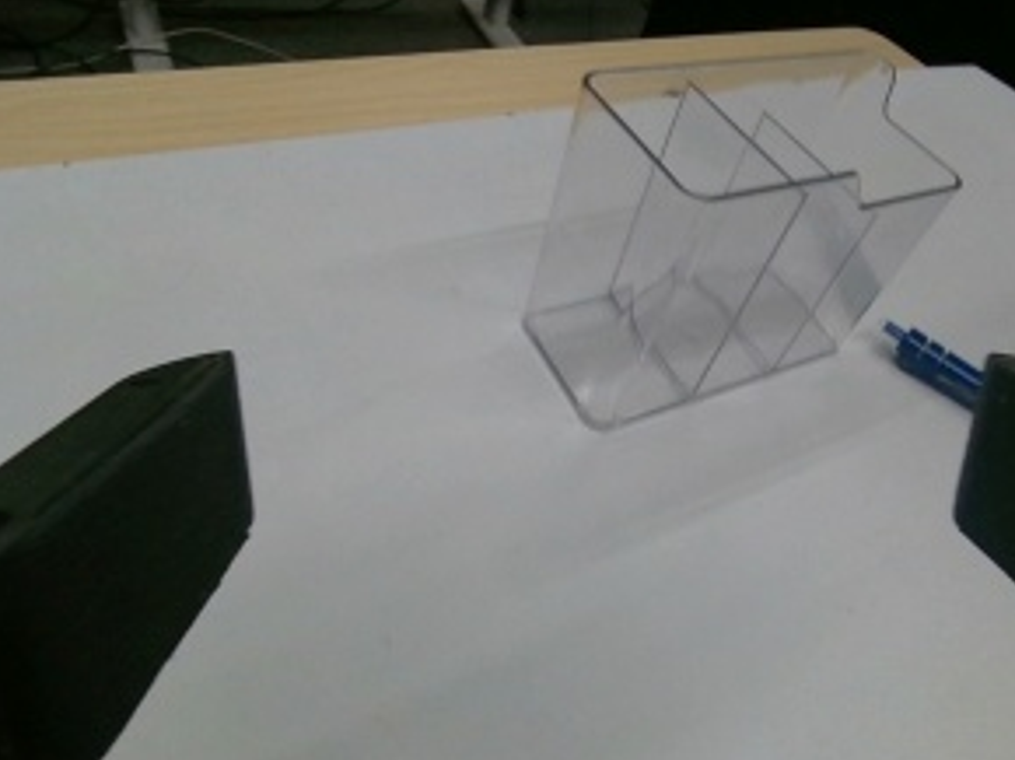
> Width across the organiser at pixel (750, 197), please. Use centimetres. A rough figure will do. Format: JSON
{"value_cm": 14}
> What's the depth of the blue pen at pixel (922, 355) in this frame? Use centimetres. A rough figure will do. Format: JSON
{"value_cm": 31}
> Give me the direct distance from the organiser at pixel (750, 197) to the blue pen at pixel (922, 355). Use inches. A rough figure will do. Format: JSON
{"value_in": 6}
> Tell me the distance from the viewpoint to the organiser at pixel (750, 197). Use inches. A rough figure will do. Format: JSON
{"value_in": 8}
